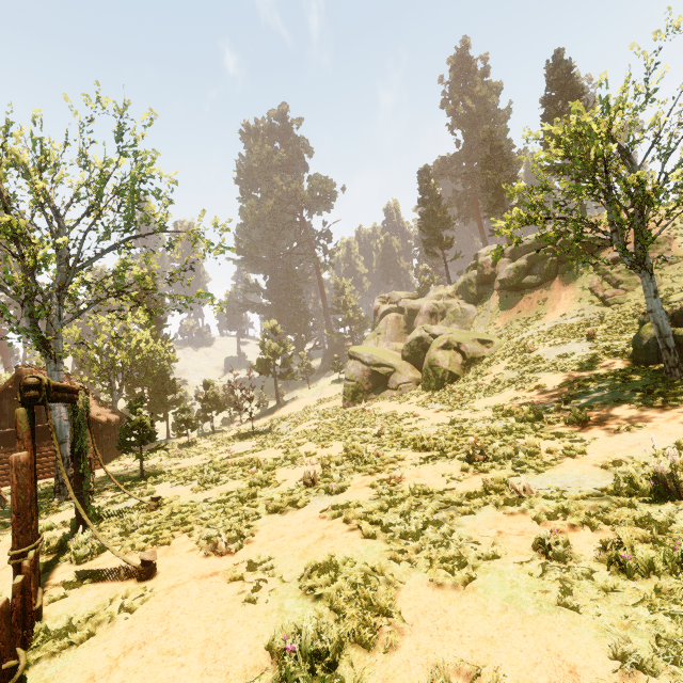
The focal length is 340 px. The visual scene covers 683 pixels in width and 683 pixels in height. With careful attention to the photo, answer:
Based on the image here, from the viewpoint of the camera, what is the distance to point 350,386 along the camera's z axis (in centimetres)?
2844

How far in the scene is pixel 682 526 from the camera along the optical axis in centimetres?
445

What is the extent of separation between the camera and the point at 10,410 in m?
23.7

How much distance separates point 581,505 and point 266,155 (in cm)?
8221

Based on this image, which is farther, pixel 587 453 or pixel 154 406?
pixel 154 406

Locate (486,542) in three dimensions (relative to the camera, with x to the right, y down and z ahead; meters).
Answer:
(2.13, 2.97, 5.04)

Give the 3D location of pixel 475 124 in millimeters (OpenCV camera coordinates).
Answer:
(22673, -36765, 57812)

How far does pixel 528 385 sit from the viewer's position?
15.6 m

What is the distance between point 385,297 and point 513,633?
1745 inches

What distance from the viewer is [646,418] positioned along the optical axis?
29.5 ft

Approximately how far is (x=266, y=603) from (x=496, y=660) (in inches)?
115

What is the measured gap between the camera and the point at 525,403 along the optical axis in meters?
13.6

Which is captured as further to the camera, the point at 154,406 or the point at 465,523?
the point at 154,406

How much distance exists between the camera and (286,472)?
11453 mm

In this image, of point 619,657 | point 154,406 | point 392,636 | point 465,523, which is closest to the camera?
point 619,657

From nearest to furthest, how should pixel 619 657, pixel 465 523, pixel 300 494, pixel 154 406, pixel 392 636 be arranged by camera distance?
pixel 619 657
pixel 392 636
pixel 465 523
pixel 300 494
pixel 154 406

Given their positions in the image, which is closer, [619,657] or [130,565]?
[619,657]

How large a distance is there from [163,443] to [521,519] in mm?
37896

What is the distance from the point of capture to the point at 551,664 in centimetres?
311

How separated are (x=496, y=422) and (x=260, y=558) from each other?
941 cm

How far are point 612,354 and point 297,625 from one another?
16384 mm

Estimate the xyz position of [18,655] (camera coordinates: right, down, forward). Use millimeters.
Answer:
(-3637, 3541, 3848)

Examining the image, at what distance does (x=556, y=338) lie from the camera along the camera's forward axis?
20.0 metres
